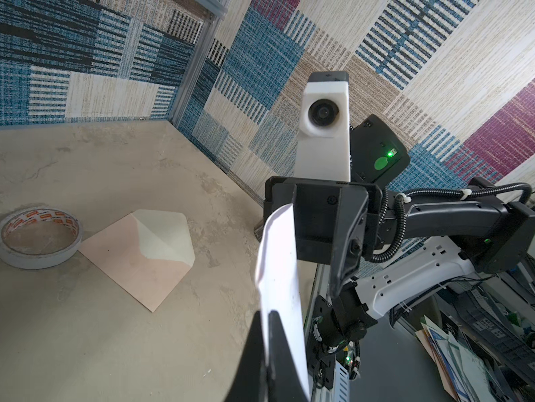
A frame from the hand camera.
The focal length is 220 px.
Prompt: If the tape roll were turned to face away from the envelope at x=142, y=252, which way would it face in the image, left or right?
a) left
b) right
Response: a)

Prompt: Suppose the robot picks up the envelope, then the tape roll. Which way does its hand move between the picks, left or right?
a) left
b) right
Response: a)

